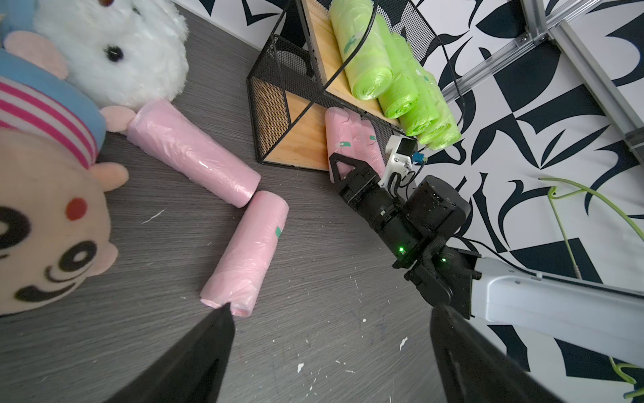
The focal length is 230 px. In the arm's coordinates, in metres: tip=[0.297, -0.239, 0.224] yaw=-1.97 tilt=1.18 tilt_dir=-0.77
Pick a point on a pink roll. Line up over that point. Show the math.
Pink roll: pixel (162, 132)
Spot straight below the gripper: (191, 337)
Error right in the picture: about -0.091 m
Error up in the picture: about 0.168 m
Picture right, in the arm's axes = (cos(yaw), sin(yaw)) = (cos(-1.97), sin(-1.97)) = (-0.389, -0.921)
Picture up, in the arm's axes = (-sin(yaw), cos(yaw)) = (0.921, -0.389)
Move = error right * picture right + error up * picture up = -0.091 * (-0.389, -0.921) + 0.168 * (0.921, -0.389) = (0.190, 0.018) m
Target = tip + move = (0.297, -0.239) + (0.190, 0.018) = (0.487, -0.221) m
Length of the move = sqrt(0.190^2 + 0.018^2) = 0.191 m
Lined up already (within 0.02 m)? 0.191 >= 0.02, so no
